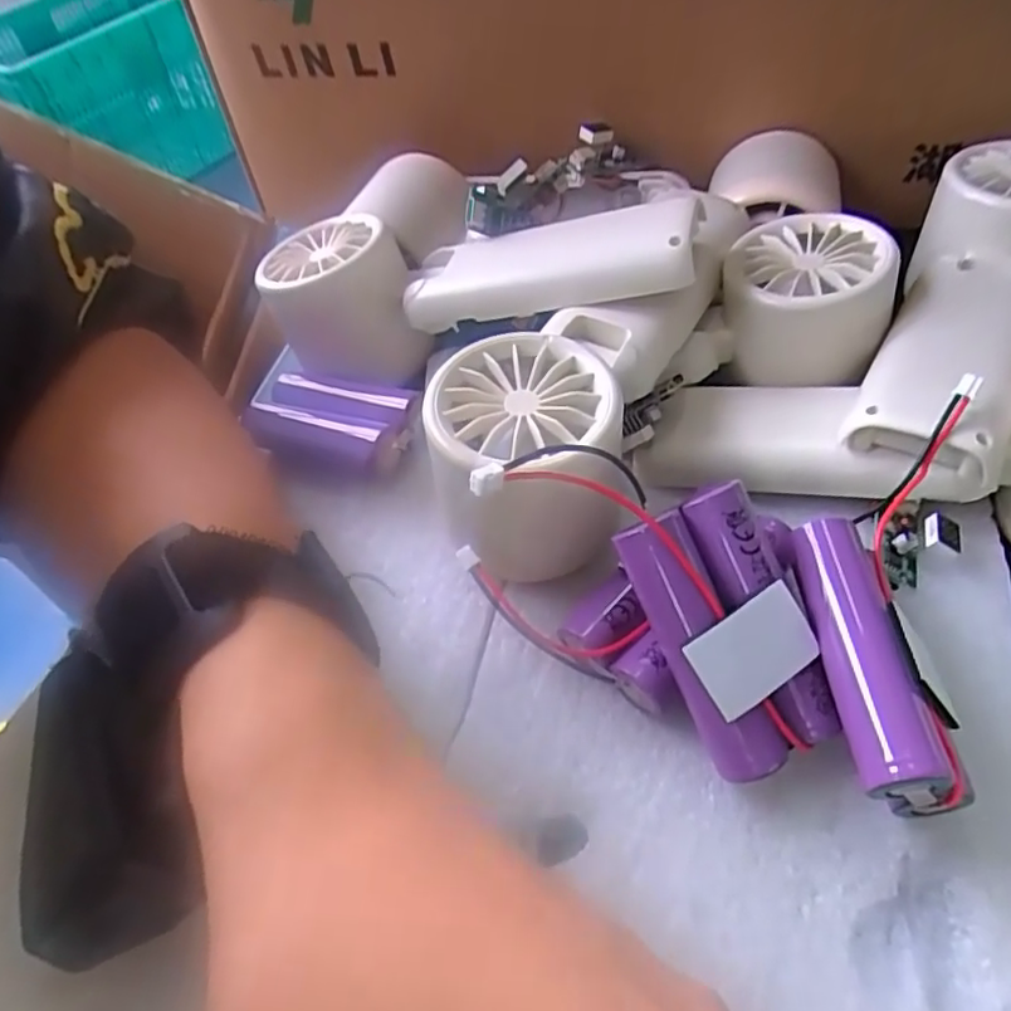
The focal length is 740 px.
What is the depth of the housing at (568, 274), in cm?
25.6
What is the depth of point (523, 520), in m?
0.19
